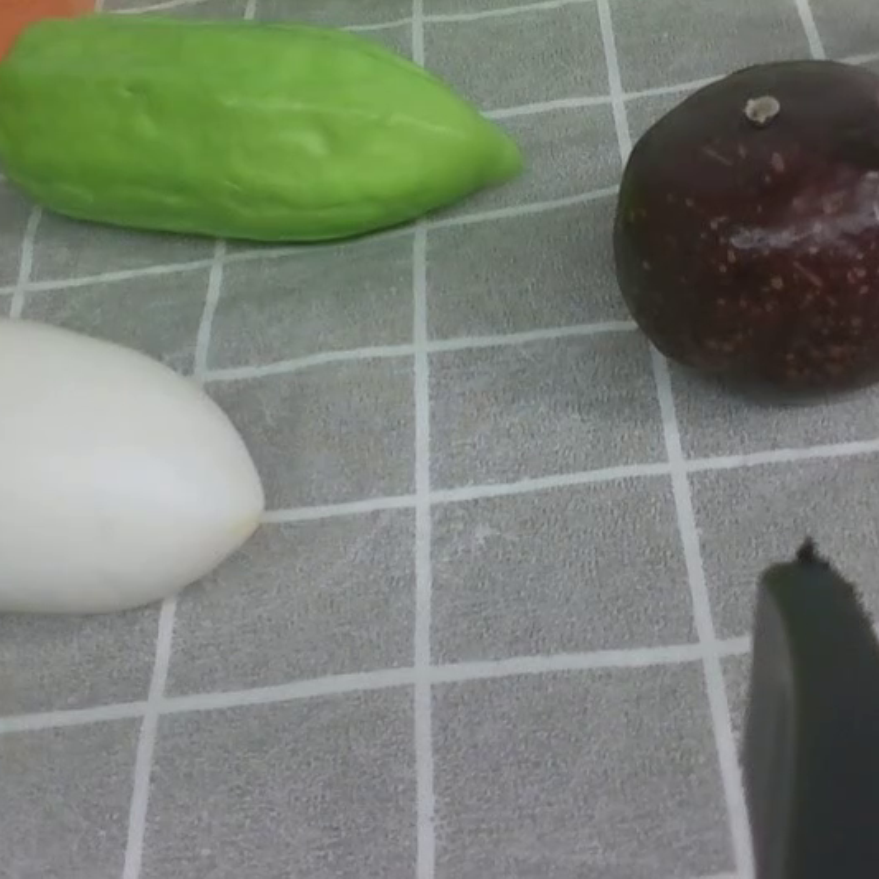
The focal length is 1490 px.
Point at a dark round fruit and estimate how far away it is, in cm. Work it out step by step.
Position in the image: (795, 228)
Edge pixels: (793, 61), (793, 396)
Size in pixels = 396 - 61 = 335 px
Physical size ≈ 6.1 cm
Depth = focal length · physical size / size in pixels = 1490 · 6.1 / 335 = 27.1 cm
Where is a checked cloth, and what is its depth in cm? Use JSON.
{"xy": [457, 517], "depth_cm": 27.8}
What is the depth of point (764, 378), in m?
0.267
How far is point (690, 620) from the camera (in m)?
0.252
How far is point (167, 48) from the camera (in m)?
0.328
